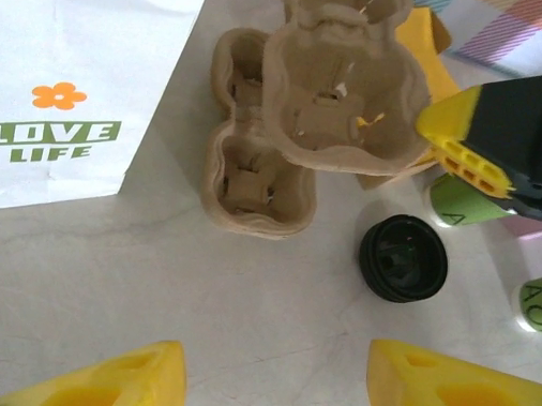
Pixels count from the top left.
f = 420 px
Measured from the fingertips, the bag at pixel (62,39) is 0.148 meters away.
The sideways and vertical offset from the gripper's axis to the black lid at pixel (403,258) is 0.140 meters to the right and 0.178 meters down.
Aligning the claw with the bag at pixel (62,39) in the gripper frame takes 0.083 meters to the left and 0.059 meters up.
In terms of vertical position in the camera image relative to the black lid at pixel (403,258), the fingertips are further down.
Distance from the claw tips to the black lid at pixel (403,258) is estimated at 0.384 meters.
